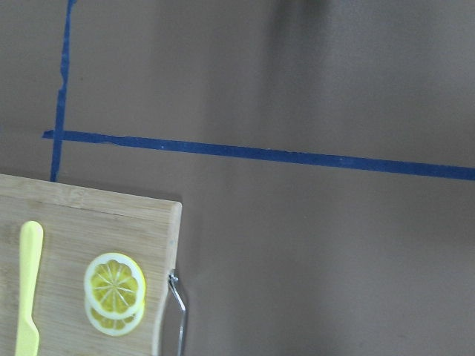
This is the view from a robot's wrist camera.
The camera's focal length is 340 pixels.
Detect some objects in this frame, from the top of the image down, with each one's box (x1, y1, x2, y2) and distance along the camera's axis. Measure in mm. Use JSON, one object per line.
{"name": "blue tape", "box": [50, 0, 76, 182], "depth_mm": 346}
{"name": "blue tape", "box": [63, 131, 475, 180], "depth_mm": 291}
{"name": "wooden cutting board", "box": [0, 174, 181, 356], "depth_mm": 323}
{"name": "yellow plastic knife", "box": [15, 221, 43, 356], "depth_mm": 324}
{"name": "yellow lemon slice", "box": [84, 253, 145, 320], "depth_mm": 309}
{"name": "yellow lemon slice", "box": [85, 298, 145, 337], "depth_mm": 312}

